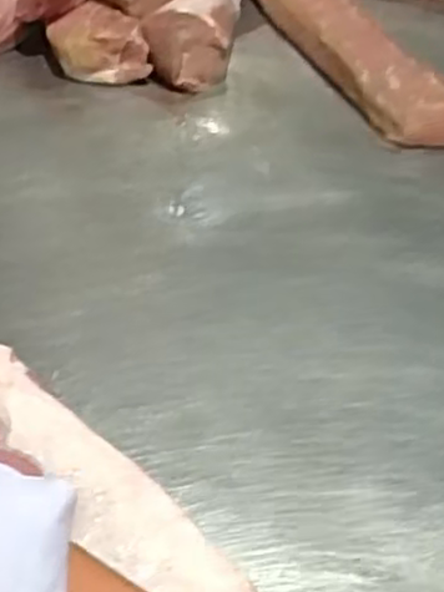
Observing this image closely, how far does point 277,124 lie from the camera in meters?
1.044

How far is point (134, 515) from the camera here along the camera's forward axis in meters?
0.572

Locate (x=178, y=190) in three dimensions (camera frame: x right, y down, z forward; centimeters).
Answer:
(-4.6, -11.4, 92.3)

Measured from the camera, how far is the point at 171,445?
26.47 inches

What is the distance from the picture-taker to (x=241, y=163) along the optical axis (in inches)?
38.15

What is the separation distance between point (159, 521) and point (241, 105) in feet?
2.068

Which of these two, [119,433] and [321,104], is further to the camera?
[321,104]

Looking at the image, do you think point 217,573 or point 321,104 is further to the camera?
point 321,104

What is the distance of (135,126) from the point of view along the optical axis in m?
1.010

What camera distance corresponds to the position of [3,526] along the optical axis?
1.083ft

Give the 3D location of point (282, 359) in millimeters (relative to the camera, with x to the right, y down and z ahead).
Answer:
(52, 55, 750)

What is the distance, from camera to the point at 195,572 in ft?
1.806

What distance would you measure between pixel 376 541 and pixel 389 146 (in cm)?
51.8

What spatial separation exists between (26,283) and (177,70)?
395 millimetres

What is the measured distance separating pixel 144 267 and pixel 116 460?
273 mm

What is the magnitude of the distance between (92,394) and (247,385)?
0.128 m

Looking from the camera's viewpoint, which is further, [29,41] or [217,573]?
[29,41]

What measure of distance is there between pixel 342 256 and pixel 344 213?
2.56 inches

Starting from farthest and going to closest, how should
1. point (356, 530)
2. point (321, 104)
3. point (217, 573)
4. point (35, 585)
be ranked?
1. point (321, 104)
2. point (356, 530)
3. point (217, 573)
4. point (35, 585)

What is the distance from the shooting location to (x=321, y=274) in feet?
2.768

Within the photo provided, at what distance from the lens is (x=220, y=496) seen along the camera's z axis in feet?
2.095

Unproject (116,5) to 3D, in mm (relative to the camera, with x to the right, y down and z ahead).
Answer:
(-134, -368, 1078)

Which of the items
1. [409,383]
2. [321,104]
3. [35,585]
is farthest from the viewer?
[321,104]
